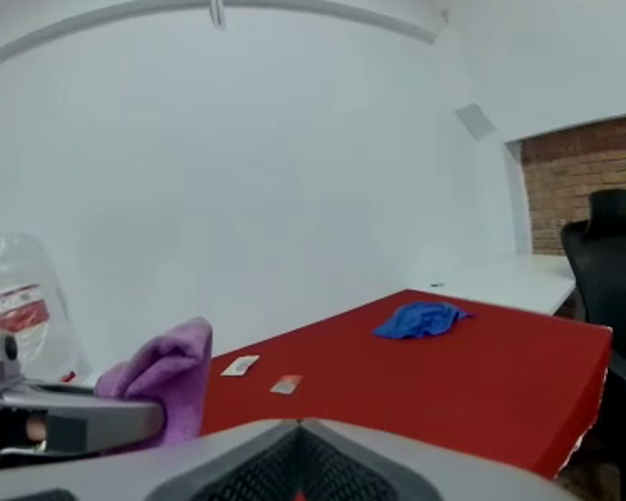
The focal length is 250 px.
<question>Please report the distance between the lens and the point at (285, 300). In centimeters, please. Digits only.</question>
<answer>90.5</answer>
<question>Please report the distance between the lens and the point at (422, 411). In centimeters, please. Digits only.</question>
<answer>38.3</answer>
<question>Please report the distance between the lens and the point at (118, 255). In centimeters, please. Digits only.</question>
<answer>68.8</answer>
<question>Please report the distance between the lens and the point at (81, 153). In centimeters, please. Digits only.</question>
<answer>64.9</answer>
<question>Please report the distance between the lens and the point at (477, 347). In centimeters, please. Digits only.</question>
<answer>54.1</answer>
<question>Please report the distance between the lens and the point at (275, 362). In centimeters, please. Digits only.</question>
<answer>68.2</answer>
